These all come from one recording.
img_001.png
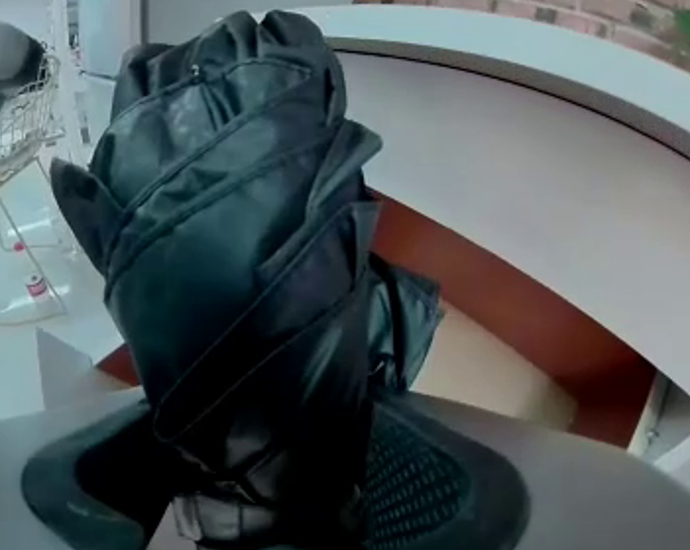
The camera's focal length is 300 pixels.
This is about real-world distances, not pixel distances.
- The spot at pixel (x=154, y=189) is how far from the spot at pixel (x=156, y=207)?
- 5 millimeters.
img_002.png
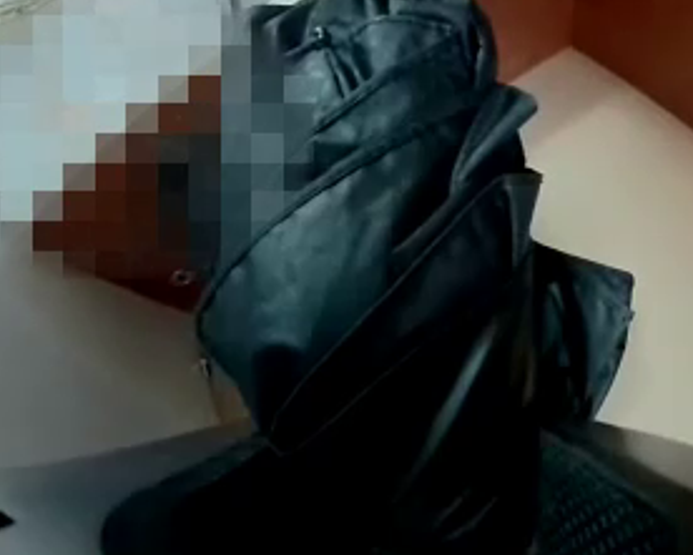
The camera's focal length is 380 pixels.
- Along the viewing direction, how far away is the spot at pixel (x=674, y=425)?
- 113 millimeters.
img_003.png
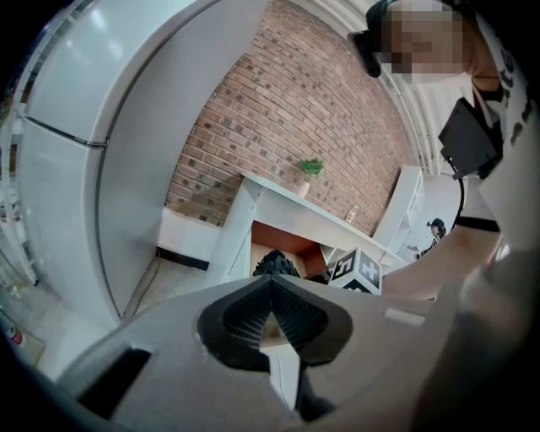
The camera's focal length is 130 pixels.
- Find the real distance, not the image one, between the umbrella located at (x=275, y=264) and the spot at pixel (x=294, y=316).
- 157 millimeters.
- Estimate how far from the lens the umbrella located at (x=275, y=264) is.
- 230 millimeters.
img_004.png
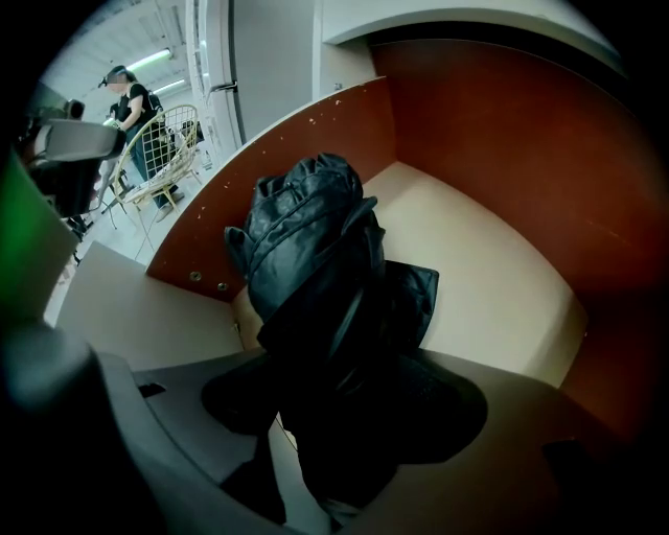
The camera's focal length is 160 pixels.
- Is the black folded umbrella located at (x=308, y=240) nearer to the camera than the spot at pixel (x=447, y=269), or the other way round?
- The black folded umbrella located at (x=308, y=240).
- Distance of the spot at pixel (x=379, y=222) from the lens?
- 146 millimeters.
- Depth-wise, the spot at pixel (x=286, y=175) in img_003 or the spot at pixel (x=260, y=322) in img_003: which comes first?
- The spot at pixel (x=260, y=322) in img_003.
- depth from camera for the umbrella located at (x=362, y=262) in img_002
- 72 millimeters.
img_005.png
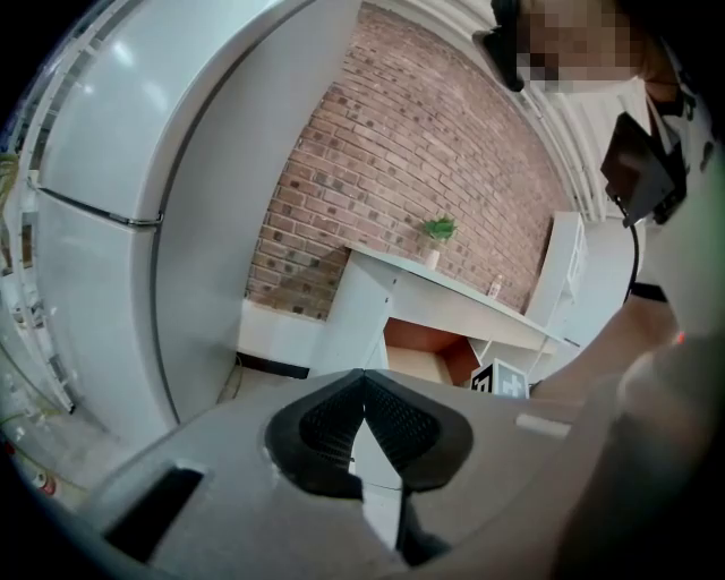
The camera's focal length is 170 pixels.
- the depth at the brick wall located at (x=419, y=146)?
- 719 millimeters.
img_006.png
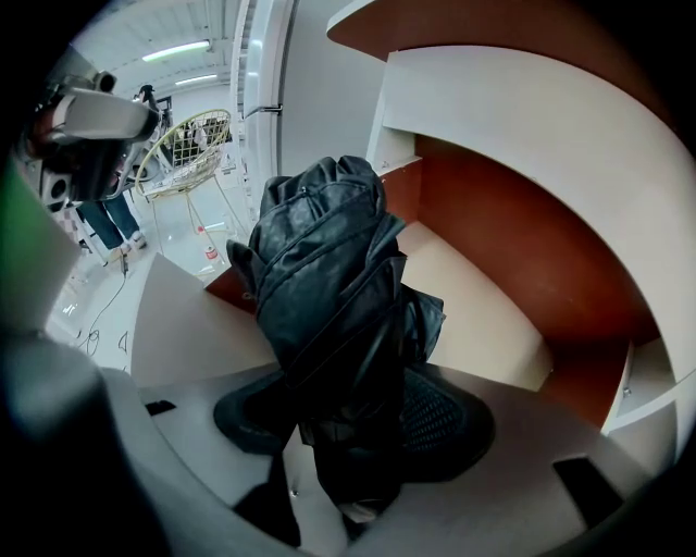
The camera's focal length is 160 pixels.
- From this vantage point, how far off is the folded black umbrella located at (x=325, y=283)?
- 71 millimeters.
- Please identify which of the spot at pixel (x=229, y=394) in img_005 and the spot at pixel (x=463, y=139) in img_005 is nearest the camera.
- The spot at pixel (x=229, y=394) in img_005.
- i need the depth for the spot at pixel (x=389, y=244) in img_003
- 1277 millimeters.
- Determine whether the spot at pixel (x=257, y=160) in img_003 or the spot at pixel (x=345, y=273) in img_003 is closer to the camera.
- The spot at pixel (x=345, y=273) in img_003.
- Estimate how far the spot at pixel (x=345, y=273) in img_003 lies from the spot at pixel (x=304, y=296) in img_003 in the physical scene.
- 138 millimeters.
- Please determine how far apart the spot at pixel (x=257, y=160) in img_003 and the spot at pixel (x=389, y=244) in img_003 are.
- 1822 millimeters.
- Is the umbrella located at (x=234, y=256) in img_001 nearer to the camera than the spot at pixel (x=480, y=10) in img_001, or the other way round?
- The umbrella located at (x=234, y=256) in img_001.
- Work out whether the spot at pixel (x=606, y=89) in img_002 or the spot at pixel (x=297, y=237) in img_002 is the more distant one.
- The spot at pixel (x=606, y=89) in img_002.
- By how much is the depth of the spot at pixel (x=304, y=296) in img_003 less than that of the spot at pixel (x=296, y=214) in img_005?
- 605 millimeters.
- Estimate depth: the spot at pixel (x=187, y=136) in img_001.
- 72 millimeters.
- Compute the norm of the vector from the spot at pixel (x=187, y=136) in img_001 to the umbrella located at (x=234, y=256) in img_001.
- 39 millimeters.
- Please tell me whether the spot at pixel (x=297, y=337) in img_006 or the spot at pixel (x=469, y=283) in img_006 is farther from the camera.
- The spot at pixel (x=469, y=283) in img_006.
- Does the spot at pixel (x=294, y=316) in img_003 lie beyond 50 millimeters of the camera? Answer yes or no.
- Yes.
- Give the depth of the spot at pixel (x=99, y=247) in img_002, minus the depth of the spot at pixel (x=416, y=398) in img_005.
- 81 millimeters.
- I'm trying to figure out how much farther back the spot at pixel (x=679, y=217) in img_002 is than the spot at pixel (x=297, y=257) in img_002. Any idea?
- 55 millimeters.
